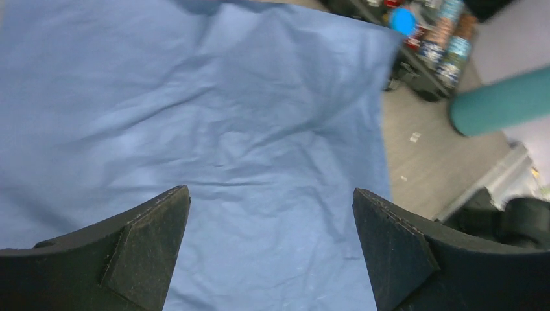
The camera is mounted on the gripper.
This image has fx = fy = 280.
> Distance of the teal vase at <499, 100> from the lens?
In this image, the depth of the teal vase at <499, 100> is roughly 20 in.
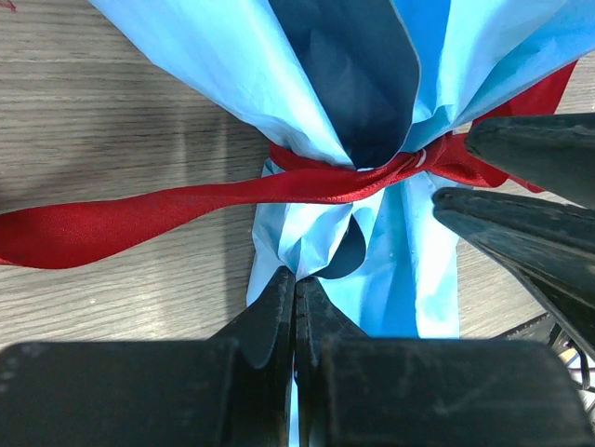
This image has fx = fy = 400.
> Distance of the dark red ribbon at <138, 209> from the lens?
In this image, the depth of the dark red ribbon at <138, 209> is roughly 5 in.
